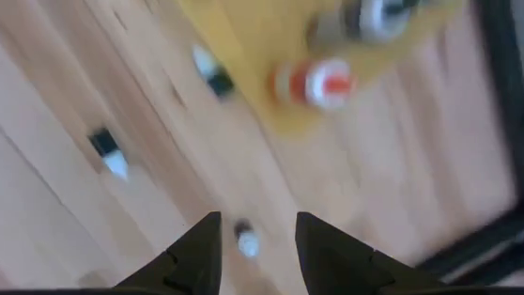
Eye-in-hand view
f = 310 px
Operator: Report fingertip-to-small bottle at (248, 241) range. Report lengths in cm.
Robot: roughly 21.8 cm
